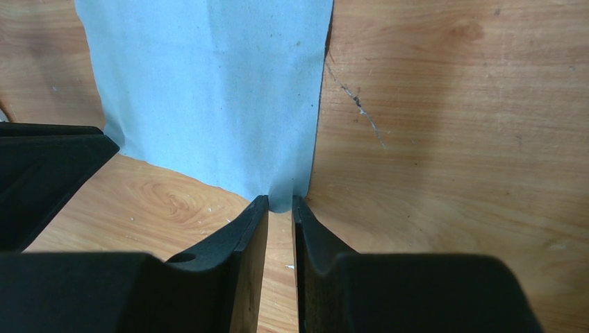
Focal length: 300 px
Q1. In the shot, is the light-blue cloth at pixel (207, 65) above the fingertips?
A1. yes

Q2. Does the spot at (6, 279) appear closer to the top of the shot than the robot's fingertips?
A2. no

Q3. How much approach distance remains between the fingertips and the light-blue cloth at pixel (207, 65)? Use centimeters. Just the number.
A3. 4.4

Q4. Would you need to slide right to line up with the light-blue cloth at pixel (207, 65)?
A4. no

